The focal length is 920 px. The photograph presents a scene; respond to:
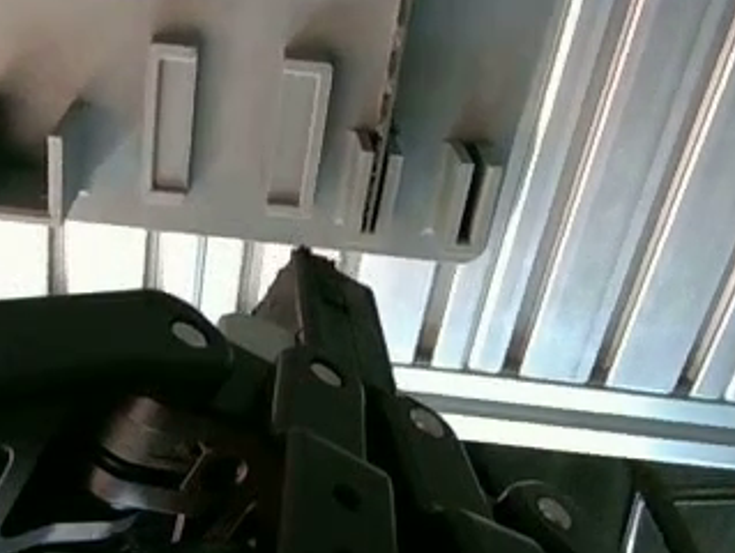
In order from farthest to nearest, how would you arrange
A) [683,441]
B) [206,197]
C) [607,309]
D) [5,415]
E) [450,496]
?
[683,441]
[607,309]
[206,197]
[450,496]
[5,415]

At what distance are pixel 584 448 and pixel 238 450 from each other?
0.345 meters

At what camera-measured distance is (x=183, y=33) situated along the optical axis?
327 mm

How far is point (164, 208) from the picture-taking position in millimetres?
354

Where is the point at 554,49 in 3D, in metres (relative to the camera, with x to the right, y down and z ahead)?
(0.066, -0.081, 0.349)

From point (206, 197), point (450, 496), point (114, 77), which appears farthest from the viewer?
point (206, 197)

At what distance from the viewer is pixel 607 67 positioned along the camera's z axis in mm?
355

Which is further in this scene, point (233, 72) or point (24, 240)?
point (24, 240)

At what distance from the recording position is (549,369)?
0.412 m

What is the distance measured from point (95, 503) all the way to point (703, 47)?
0.310m

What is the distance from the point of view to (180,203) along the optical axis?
1.159 ft

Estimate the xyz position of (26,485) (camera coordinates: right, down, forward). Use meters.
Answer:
(-0.040, 0.025, 0.102)

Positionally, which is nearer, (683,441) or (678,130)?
(678,130)

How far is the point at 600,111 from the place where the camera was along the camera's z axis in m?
0.362

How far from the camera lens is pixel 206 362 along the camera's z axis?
0.113 meters

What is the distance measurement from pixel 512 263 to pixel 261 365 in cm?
26.8

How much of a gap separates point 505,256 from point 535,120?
0.184 ft

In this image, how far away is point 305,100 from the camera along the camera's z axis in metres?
0.334

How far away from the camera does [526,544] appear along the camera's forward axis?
106mm

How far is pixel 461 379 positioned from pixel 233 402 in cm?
30.1

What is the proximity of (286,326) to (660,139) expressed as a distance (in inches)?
10.12

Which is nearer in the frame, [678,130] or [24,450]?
[24,450]

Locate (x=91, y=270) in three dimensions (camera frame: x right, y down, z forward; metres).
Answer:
(-0.114, -0.003, 0.371)
